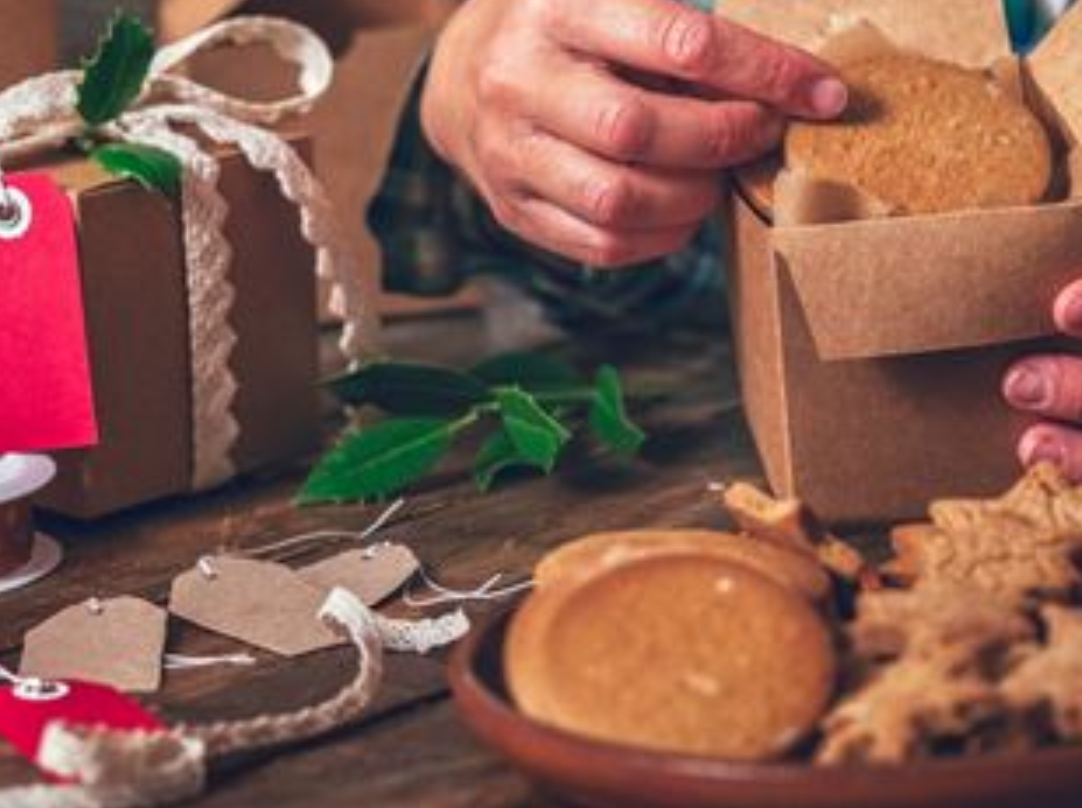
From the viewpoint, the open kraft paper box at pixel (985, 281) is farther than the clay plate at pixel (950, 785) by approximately 0.20 m.
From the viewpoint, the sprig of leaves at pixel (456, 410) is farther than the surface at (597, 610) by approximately 0.30 m.
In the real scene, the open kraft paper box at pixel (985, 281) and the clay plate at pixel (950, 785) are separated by 0.23 m, point to point.
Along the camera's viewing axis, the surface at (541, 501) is 1.48 m out.
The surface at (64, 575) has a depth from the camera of 1.42 m.
